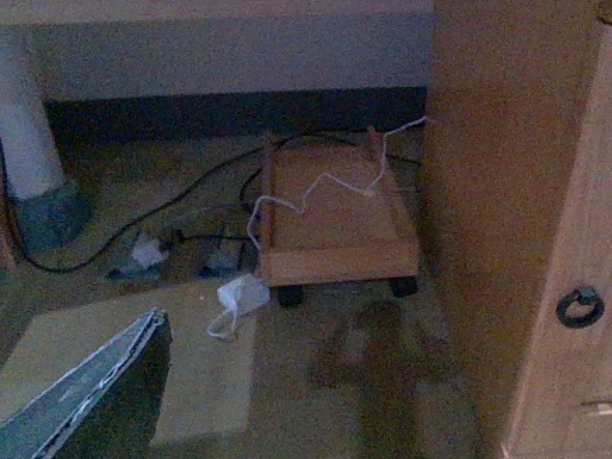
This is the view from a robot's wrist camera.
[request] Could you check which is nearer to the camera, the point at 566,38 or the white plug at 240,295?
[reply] The point at 566,38 sits closer.
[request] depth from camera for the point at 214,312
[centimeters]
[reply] Looks like 95.1 centimeters.
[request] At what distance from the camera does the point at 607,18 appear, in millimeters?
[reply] Depth: 337 millimeters.
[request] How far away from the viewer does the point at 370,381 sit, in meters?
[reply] Close to 0.790 meters.
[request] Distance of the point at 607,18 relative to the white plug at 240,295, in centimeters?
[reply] Best guess: 72.1 centimeters.
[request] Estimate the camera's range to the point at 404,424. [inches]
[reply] Depth: 28.4 inches.
